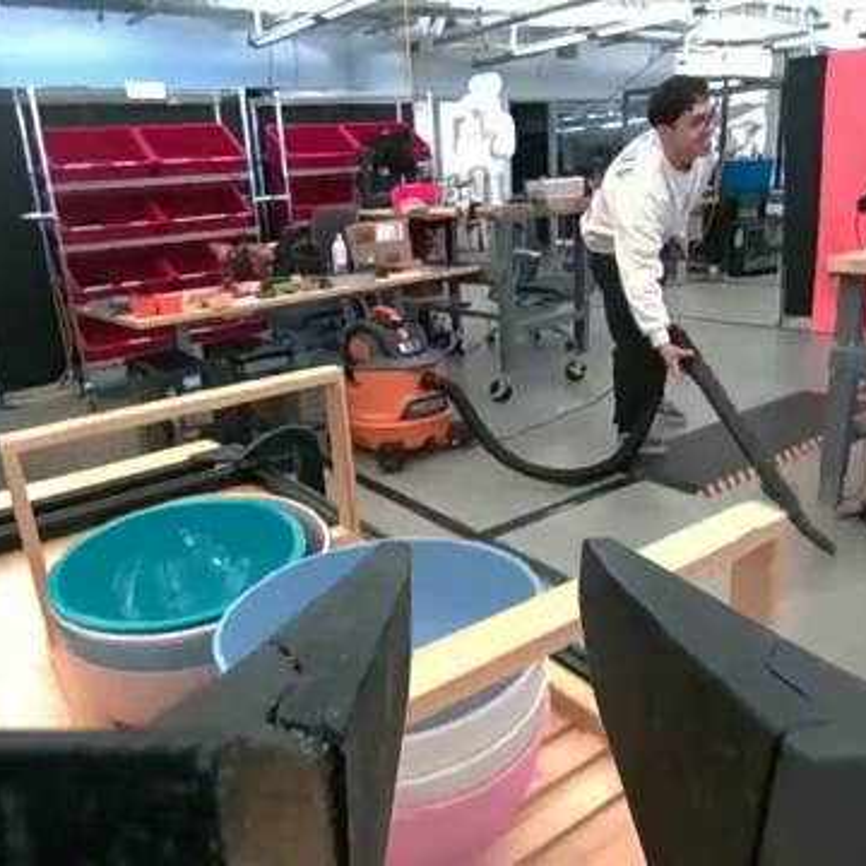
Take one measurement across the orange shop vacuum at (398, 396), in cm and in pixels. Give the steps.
True size ≈ 66.6 cm
Opposite edges: (373, 308), (414, 451)
Apparent size = √((414 − 373)² + (451 − 308)²) = 149 px
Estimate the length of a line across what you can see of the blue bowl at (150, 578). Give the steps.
True size ≈ 14.8 cm
Opposite edges: (51, 597), (303, 534)
Apparent size = √((303 − 51)² + (597 − 534)²) = 260 px
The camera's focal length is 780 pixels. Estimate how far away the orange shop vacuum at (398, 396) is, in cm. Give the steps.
Distance = focal length × true size ÷ apparent size = 780 × 66.6 ÷ 149 = 348.6 cm
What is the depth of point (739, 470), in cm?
286.9
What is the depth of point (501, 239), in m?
3.67
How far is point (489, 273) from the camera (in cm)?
372.0
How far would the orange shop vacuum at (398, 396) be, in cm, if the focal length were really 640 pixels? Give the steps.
Distance = focal length × true size ÷ apparent size = 640 × 66.6 ÷ 149 = 286.1 cm
